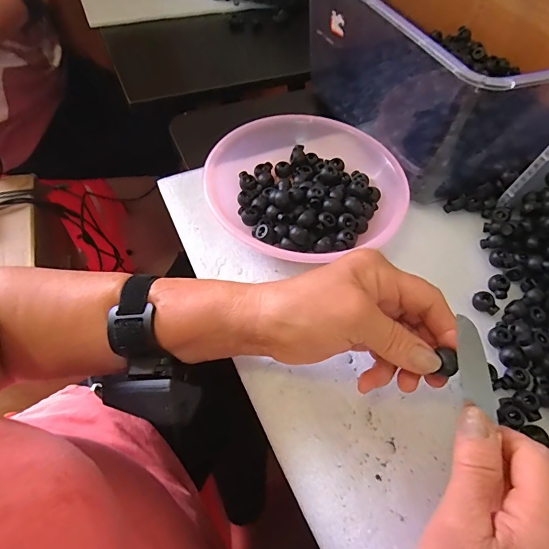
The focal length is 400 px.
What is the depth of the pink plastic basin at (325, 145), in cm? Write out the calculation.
Edge pixels: (203, 188), (409, 188)
True size ≈ 20.4 cm
Size in pixels = 409 − 203 = 206 px
Depth = focal length × true size ÷ size in pixels = 400 × 20.4 ÷ 206 = 39.6 cm
